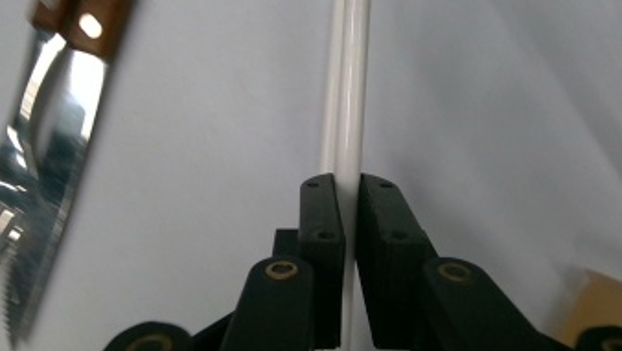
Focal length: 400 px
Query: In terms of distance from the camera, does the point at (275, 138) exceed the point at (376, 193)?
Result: Yes.
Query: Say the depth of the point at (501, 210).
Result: 12.9 cm.
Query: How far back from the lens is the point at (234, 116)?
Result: 13.9 cm.
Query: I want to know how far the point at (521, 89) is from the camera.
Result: 13.1 cm.
